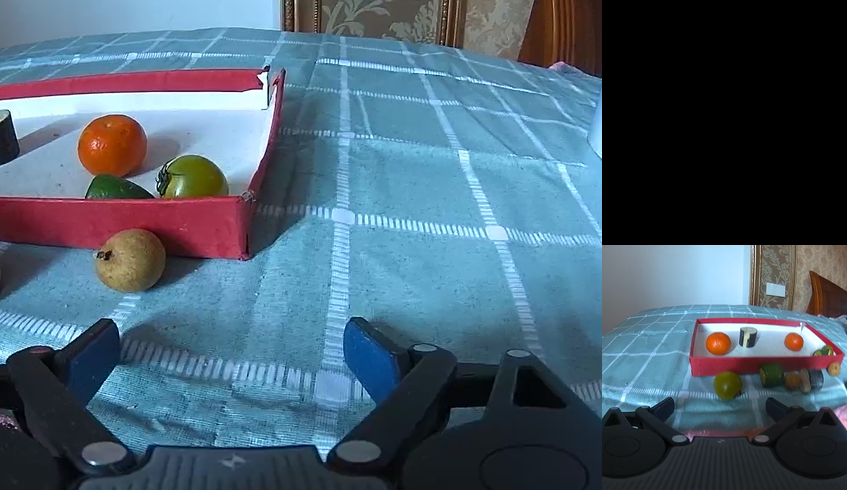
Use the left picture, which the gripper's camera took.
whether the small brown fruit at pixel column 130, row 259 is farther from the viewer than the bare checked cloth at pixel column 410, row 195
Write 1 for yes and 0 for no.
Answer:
0
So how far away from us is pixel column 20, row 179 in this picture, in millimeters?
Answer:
245 mm
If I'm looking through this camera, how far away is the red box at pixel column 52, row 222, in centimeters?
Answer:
18.1 cm
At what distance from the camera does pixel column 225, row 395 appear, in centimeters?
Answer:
14.5 cm
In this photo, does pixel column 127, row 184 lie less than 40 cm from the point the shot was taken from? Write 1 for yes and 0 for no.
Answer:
1
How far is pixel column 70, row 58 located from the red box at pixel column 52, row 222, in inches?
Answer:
17.6 in
